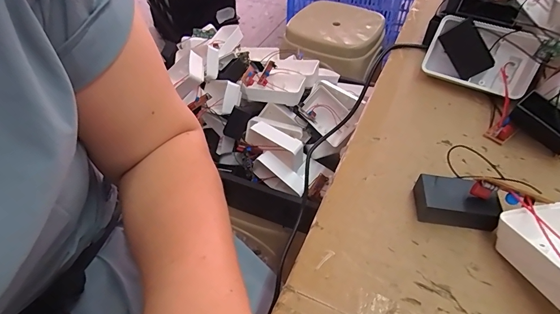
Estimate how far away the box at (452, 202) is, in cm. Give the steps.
Opposite edges: (413, 196), (501, 208)
Physical size ≈ 6.0 cm
Size in pixels = sqrt((501 - 413)^2 + (208 - 196)^2) = 89 px
Focal length ≈ 340 px
Distance = focal length * physical size / size in pixels = 340 * 6.0 / 89 = 22.9 cm
